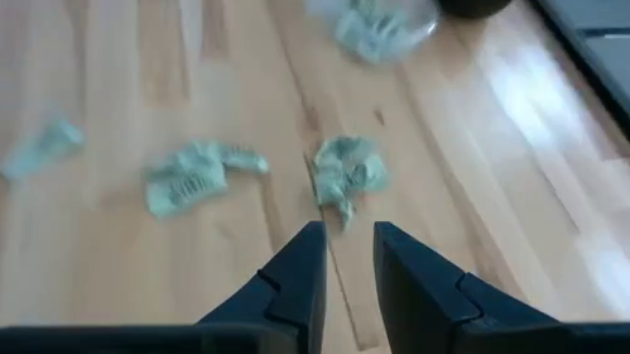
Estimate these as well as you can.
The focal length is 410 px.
Give me the depth of the point at x=501, y=109.
(A) 43.3 cm
(B) 85.1 cm
(C) 60.7 cm

(A) 43.3 cm

Estimate depth: the point at x=472, y=33.
(A) 49.2 cm
(B) 26.0 cm

(A) 49.2 cm

I'd like the distance from the camera to the point at x=196, y=307.
(A) 27.9 cm
(B) 16.4 cm

(A) 27.9 cm

Please identify which of the point at x=226, y=216 and the point at x=462, y=172 is nearest the camera.
(A) the point at x=462, y=172
(B) the point at x=226, y=216

(B) the point at x=226, y=216

How far off is the point at x=239, y=143 from whoever took this picture?
(A) 57.3 cm
(B) 35.4 cm

(B) 35.4 cm

Now find how far the point at x=239, y=143 is from the point at x=472, y=33.
(A) 7.9 cm
(B) 3.9 cm
(C) 32.6 cm
(D) 16.0 cm

(C) 32.6 cm

Next, the distance between the point at x=226, y=216 and the point at x=462, y=172.
(A) 38.1 cm
(B) 116.9 cm
(C) 66.7 cm
(D) 21.7 cm

(D) 21.7 cm

How long would a straight line from the point at x=421, y=134 to the point at x=196, y=307 be?
(A) 15.0 cm
(B) 25.2 cm

(B) 25.2 cm

